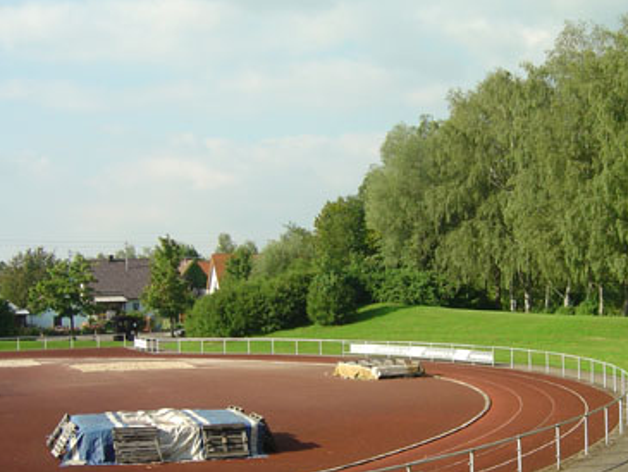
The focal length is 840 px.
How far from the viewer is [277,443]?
23.9 meters

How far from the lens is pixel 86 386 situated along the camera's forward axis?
39.3 m

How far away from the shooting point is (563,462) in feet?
63.9

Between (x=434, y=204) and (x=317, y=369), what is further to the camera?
(x=434, y=204)

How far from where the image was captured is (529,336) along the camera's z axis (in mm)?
51615

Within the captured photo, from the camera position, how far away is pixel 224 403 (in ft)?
106

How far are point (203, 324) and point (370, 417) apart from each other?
42216 mm

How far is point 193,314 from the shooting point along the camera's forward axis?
70.7 meters

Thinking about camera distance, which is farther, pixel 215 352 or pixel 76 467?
pixel 215 352

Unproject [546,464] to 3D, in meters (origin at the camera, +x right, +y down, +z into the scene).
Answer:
(5.56, 5.47, 19.49)

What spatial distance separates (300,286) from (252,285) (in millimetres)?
3998

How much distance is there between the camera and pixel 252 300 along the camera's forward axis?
227ft

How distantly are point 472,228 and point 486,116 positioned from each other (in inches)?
358

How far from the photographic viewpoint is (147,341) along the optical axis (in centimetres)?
6382

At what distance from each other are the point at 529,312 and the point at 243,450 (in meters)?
44.9

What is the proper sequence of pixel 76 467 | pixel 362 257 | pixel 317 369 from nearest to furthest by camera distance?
pixel 76 467 → pixel 317 369 → pixel 362 257

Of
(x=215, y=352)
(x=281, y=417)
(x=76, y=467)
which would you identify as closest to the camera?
(x=76, y=467)

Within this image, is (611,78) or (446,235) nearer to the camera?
(611,78)

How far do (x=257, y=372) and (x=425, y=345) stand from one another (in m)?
11.4

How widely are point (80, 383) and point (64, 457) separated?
19.8 metres

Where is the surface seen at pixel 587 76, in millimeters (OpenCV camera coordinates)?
(18015, -10509, 54683)

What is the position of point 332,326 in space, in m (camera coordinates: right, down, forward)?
(1.54, 7.31, 67.83)

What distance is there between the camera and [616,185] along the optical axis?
51411mm
